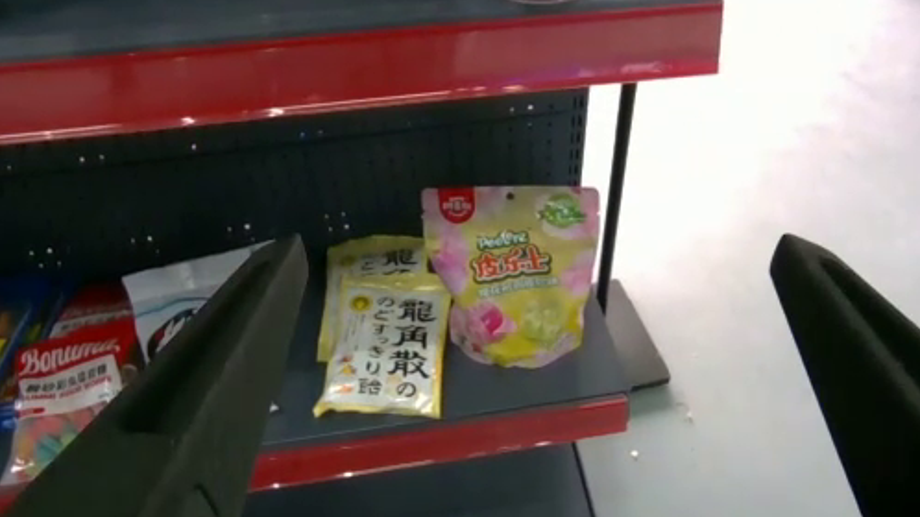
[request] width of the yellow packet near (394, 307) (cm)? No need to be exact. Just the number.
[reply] 12
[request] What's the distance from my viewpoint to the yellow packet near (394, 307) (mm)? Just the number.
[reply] 729
